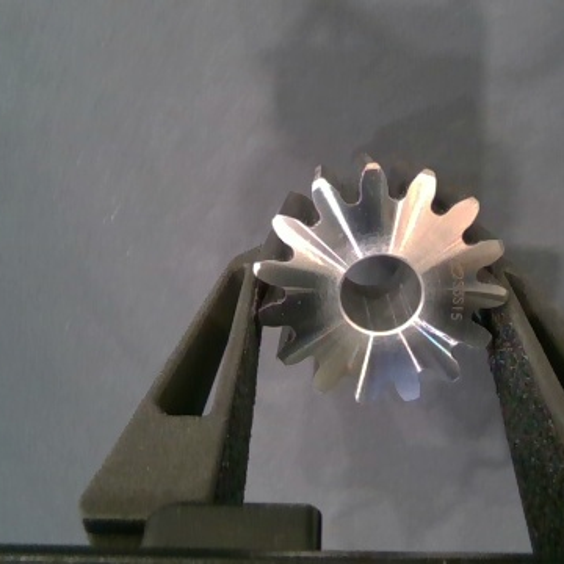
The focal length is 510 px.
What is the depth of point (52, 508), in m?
0.222
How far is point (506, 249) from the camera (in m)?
0.166
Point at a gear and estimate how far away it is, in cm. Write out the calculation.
Location: (356, 298)
Edges: (368, 163), (390, 382)
Span in the image = √((390 - 368)² + (382 - 163)²) = 220 px
Real span ≈ 4.5 cm
Distance from the camera = focal length × real span / span in the image = 510 × 4.5 / 220 = 10.4 cm
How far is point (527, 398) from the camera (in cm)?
8.8
